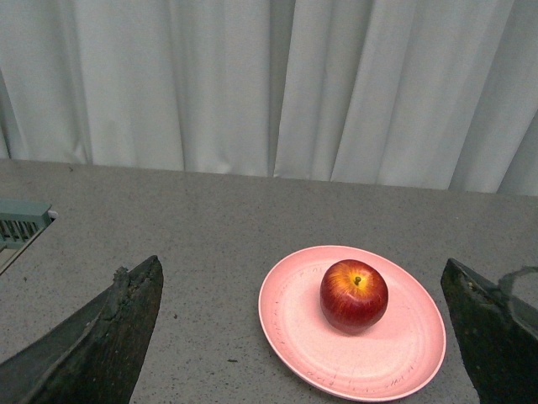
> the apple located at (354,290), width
~8.0 centimeters
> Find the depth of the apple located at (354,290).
~37.8 centimeters
